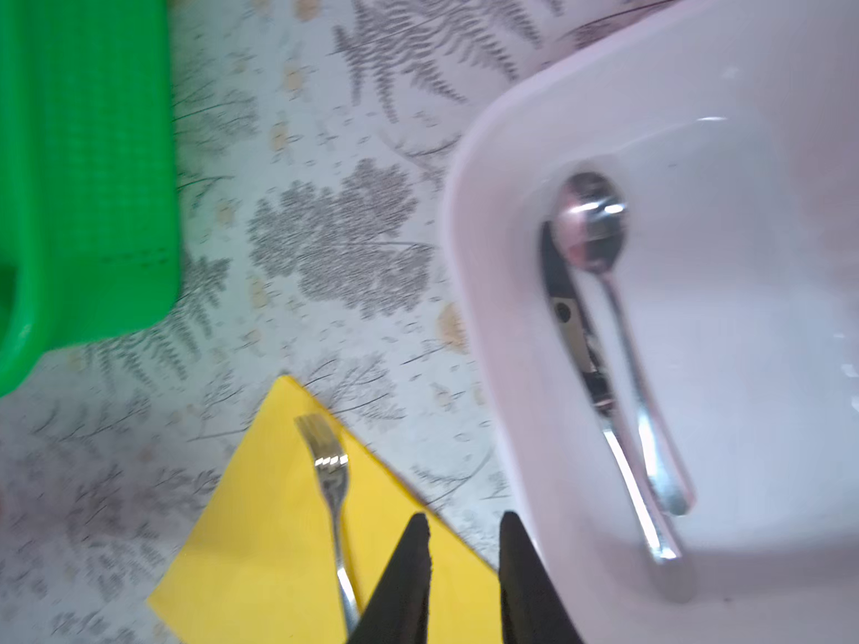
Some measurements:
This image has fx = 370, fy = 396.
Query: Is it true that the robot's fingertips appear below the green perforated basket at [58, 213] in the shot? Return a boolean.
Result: True.
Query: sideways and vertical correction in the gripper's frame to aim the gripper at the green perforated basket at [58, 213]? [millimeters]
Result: 196 mm to the left, 51 mm up.
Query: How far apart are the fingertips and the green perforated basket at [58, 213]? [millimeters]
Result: 238 mm.
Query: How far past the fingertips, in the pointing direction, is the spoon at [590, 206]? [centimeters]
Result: 11 cm.
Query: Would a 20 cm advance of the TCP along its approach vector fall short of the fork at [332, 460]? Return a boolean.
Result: False
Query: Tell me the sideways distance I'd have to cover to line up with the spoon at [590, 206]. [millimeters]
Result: 59 mm to the right.
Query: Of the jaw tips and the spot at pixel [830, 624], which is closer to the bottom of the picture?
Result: The spot at pixel [830, 624].
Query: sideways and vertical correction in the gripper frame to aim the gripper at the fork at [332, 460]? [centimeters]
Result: 8 cm to the left, 9 cm down.
